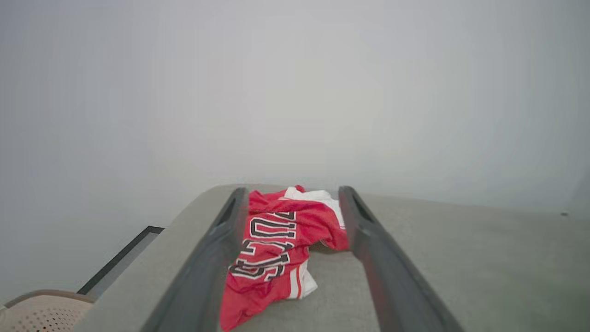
the garment at (277, 249) z-depth: 26.3cm
the point at (366, 36) depth from viewpoint: 53.2cm
depth gap the point at (399, 193) vs the point at (448, 275): 36.1cm
